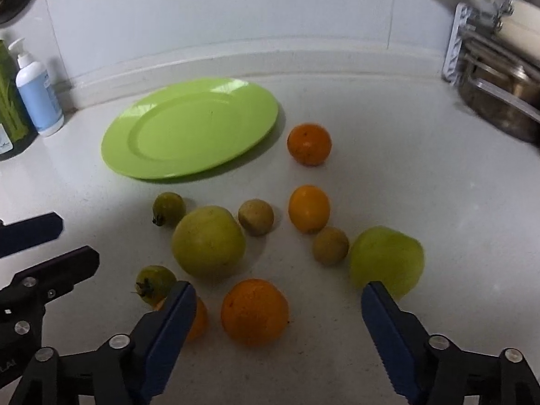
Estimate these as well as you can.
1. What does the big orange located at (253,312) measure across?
3.9 centimetres
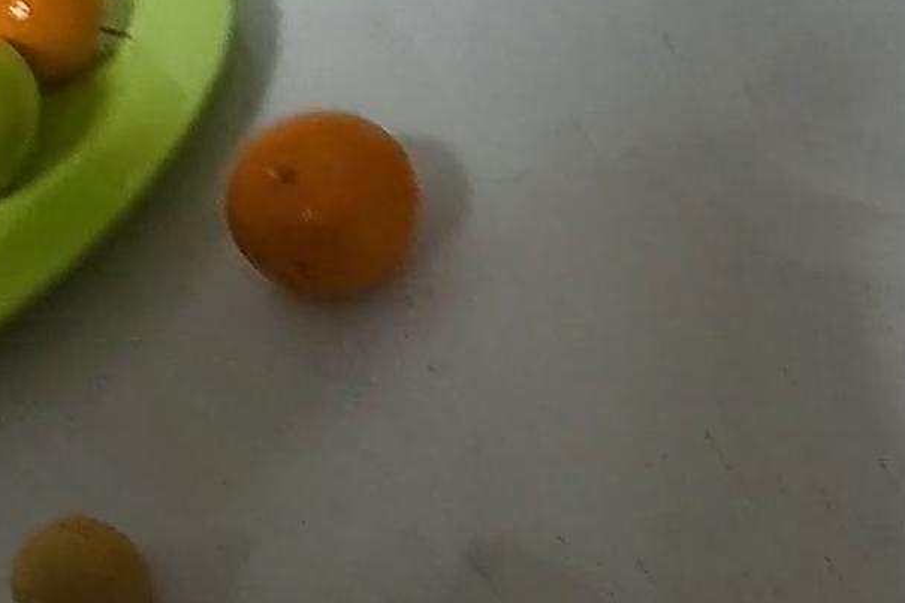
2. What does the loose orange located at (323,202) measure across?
4.3 centimetres
